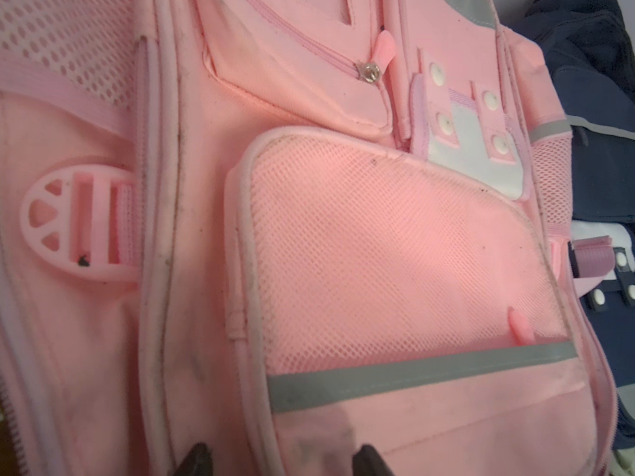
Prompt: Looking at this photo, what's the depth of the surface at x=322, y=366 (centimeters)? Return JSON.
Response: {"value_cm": 10.1}

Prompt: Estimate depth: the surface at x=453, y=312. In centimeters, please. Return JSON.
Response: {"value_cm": 14.7}

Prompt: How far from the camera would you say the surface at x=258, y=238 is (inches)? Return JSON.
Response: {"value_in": 3.9}

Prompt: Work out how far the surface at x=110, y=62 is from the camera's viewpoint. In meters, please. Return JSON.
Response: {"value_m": 0.097}

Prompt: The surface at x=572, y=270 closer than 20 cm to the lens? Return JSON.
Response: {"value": false}

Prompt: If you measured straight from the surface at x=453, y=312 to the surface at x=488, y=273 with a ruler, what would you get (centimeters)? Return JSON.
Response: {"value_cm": 3.8}

